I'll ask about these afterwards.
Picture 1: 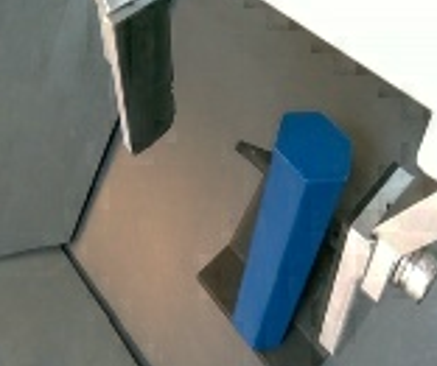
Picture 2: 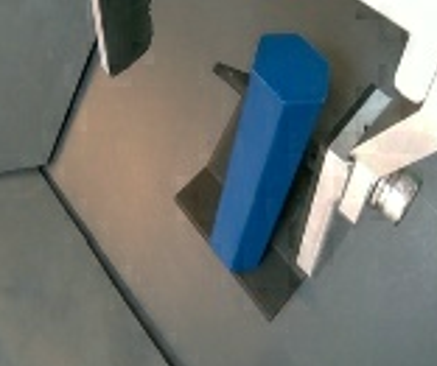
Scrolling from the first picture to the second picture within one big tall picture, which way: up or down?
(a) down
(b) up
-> (a)
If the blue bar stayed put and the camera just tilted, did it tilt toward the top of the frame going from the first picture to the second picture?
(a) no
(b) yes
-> (a)
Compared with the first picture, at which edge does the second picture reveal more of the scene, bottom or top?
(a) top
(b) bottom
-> (b)
